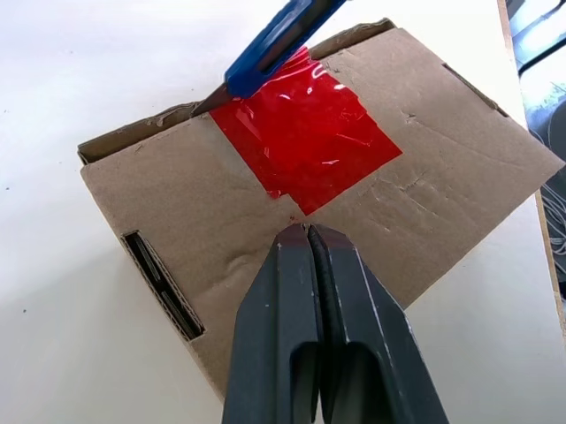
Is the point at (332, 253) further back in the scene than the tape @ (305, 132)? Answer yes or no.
No
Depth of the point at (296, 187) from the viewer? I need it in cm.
11.2 cm
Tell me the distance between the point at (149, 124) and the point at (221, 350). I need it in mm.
77 mm
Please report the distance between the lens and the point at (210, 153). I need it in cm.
11.4 cm
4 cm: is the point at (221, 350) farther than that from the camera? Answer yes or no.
Yes
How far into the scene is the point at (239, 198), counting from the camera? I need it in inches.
4.2 in
